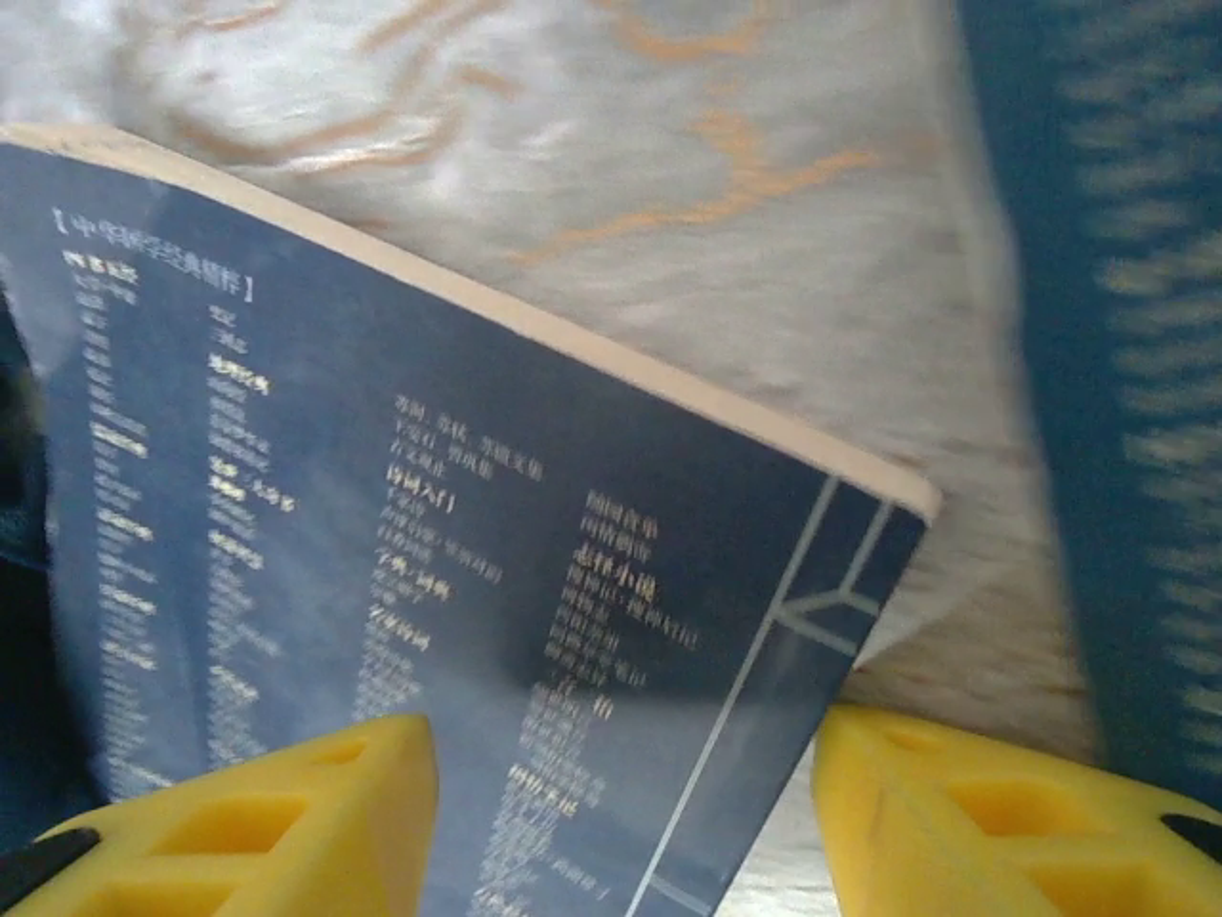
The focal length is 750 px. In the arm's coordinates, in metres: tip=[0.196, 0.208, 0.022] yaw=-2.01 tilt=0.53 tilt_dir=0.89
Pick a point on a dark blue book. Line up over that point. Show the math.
Dark blue book: at (358, 488)
Where the gripper would land: (638, 721)
Gap right in the picture ≈ -0.040 m
Gap up in the picture ≈ 0.027 m
Picture right, in the arm's axes = (cos(yaw), sin(yaw)) = (cos(-2.01), sin(-2.01)) = (-0.425, -0.905)
Picture up, in the arm's axes = (-sin(yaw), cos(yaw)) = (0.905, -0.425)
Move = gap right × picture right + gap up × picture up = -0.040 × (-0.425, -0.905) + 0.027 × (0.905, -0.425) = (0.041, 0.025) m
Target = tip + move = (0.196, 0.208) + (0.041, 0.025) = (0.237, 0.233) m
Length of the move = √(0.041² + 0.025²) = 0.048 m
Lined up before the move (within 0.02 m)? 0.048 ≥ 0.02, so no
